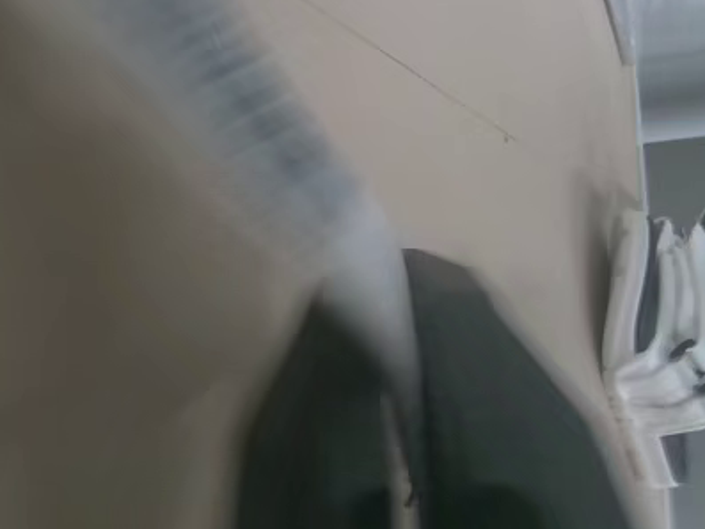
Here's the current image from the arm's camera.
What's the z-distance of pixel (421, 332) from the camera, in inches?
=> Around 2.7 in.
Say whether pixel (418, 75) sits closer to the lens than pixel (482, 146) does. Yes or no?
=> Yes.
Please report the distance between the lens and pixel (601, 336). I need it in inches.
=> Around 16.0 in.
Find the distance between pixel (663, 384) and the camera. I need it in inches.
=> Around 15.6 in.
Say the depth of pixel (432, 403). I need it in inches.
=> Around 2.6 in.
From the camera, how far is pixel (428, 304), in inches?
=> Around 2.9 in.
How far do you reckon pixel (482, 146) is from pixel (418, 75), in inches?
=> Around 2.1 in.
